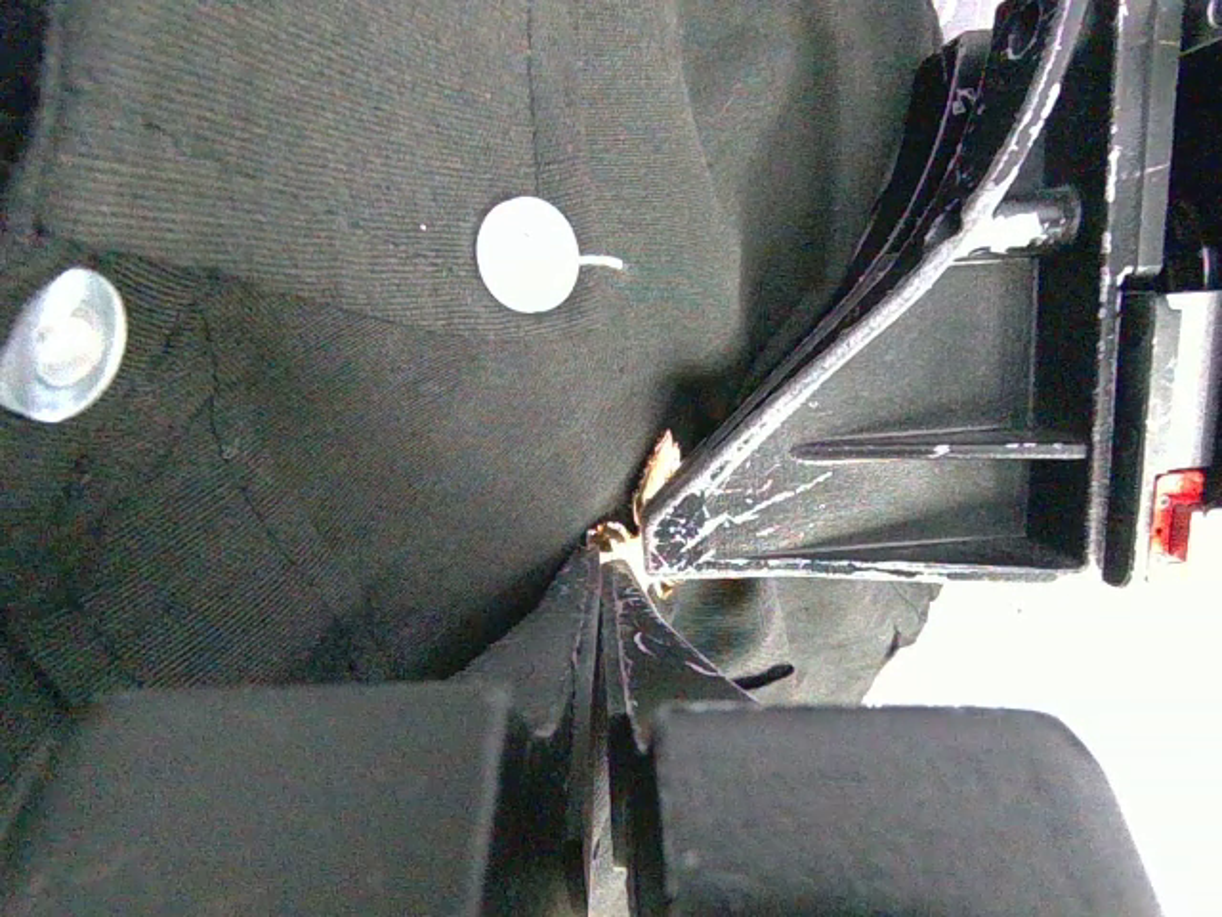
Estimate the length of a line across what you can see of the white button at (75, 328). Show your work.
Physical size: about 1.2 cm
Endpoints: (30, 418), (102, 275)
Size in pixels = sqrt((102 - 30)^2 + (418 - 275)^2) = 160 px
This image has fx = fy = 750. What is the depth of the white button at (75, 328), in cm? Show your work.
Distance from the camera = focal length * physical size / size in pixels = 750 * 1.2 / 160 = 5.6 cm
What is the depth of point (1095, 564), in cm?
13.0
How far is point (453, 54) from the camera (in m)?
0.068
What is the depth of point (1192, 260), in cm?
11.8
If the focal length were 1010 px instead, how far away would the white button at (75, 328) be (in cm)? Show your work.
Distance from the camera = focal length * physical size / size in pixels = 1010 * 1.2 / 160 = 7.6 cm
